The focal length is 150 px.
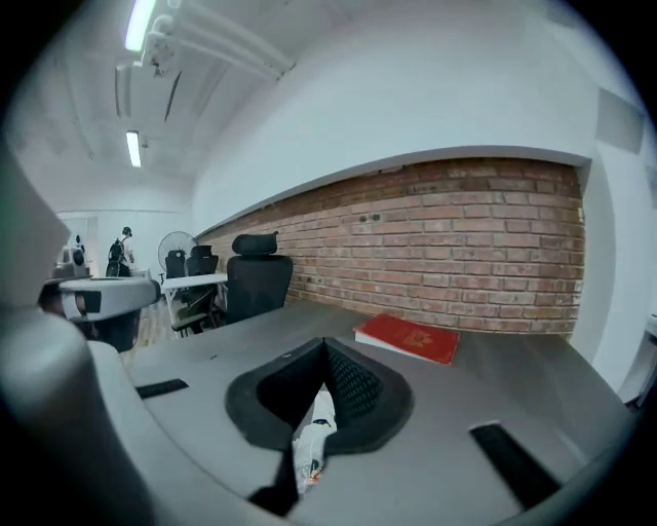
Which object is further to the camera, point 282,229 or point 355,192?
point 282,229

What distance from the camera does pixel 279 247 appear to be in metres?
1.22

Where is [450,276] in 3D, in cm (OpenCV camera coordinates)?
(53.4, 6.7, 57.1)

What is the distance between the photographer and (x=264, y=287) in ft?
3.07

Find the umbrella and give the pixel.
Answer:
(313,442)

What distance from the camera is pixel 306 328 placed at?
1.846 feet

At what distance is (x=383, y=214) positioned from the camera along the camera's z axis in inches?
28.80

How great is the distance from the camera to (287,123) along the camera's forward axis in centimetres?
90.8

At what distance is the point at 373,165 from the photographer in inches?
25.06

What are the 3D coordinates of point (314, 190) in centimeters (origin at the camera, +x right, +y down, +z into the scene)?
(-8.4, -47.1, 97.5)

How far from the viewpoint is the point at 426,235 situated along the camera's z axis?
62.2 centimetres

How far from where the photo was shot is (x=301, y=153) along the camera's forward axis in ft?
2.77

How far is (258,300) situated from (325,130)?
1.09 m

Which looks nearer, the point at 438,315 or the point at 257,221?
the point at 438,315

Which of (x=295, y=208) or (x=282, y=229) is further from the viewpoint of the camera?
(x=282, y=229)

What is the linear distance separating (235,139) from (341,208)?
1.84 m

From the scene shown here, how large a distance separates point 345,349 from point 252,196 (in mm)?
1447

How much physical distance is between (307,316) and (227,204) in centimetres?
168.4
